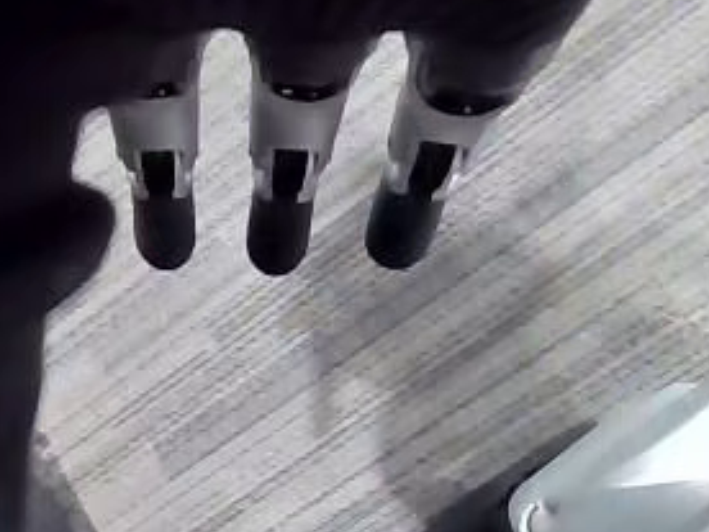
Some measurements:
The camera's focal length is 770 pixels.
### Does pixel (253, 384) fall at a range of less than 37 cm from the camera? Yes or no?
No

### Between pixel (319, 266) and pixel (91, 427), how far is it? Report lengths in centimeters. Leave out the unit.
22.8

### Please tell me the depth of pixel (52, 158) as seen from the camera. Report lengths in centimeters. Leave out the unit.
6.5

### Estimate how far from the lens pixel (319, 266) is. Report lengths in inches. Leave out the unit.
24.9

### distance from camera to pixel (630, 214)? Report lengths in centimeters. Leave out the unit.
62.6

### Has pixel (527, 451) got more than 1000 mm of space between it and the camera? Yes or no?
No

